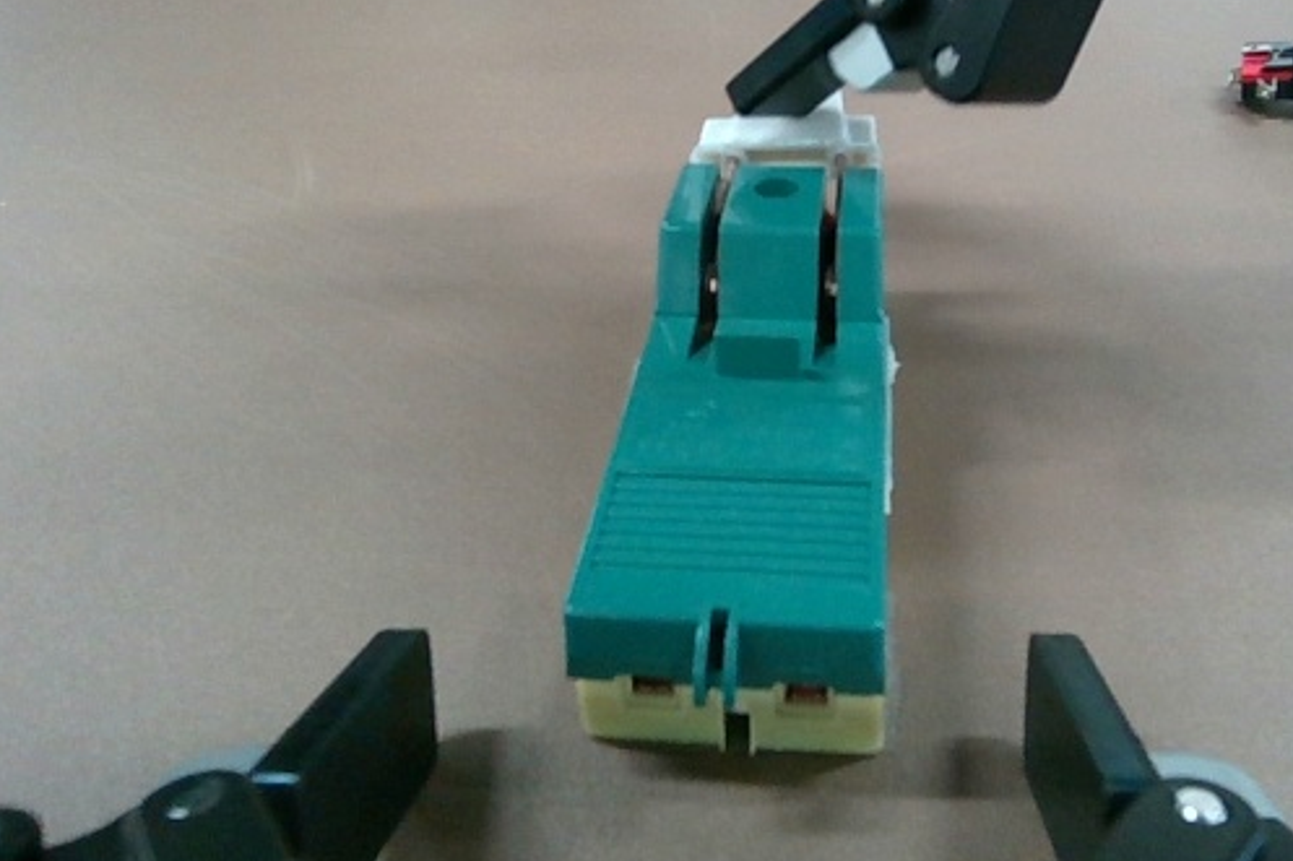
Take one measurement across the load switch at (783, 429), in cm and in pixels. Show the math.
Physical span ≈ 4.2 cm
Edges: (620, 425), (890, 433)
Span in pixels = √((890 − 620)² + (433 − 425)²) = 270 px
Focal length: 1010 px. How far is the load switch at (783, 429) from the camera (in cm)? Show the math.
Distance from the camera = focal length × physical span / span in pixels = 1010 × 4.2 / 270 = 15.7 cm
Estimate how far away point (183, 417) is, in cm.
21.1
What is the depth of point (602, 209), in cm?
28.9
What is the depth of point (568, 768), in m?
0.14
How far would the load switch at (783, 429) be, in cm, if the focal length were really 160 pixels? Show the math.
Distance from the camera = focal length × physical span / span in pixels = 160 × 4.2 / 270 = 2.5 cm
